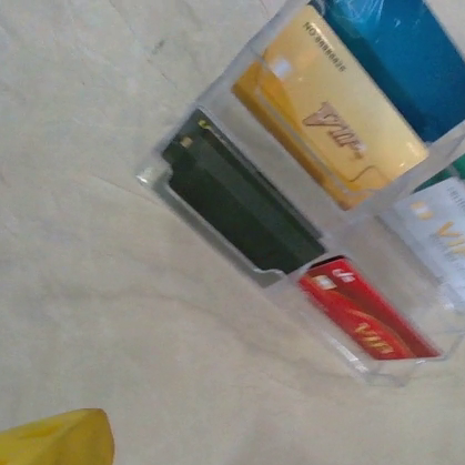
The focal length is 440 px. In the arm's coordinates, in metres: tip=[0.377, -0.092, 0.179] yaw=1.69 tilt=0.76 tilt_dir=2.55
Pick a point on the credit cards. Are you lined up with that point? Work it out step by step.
Credit cards: pixel (324, 105)
Going straight down, the gripper lands at: (139, 361)
Error right in the image ≈ 0.063 m
Error up in the image ≈ 0.120 m
Image right, in the arm's axes = (cos(yaw), sin(yaw)) = (cos(1.69), sin(1.69)) = (-0.119, 0.993)
Image up, in the arm's axes = (-sin(yaw), cos(yaw)) = (-0.993, -0.119)
Move = error right × image right + error up × image up = 0.063 × (-0.119, 0.993) + 0.120 × (-0.993, -0.119) = (-0.127, 0.048) m
Target = tip + move = (0.377, -0.092) + (-0.127, 0.048) = (0.250, -0.044) m
Distance to move = √((-0.127)² + 0.048²) = 0.136 m
Lined up (within 0.02 m)? 0.136 ≥ 0.02, so no
